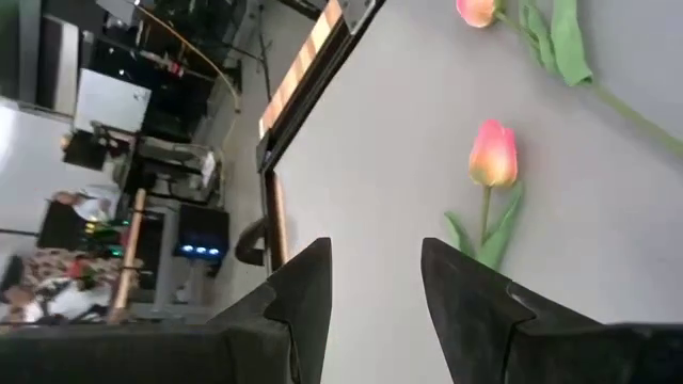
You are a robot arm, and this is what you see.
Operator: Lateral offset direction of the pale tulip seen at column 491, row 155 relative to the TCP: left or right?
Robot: right
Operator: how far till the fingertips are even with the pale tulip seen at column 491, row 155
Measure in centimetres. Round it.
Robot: ~13cm
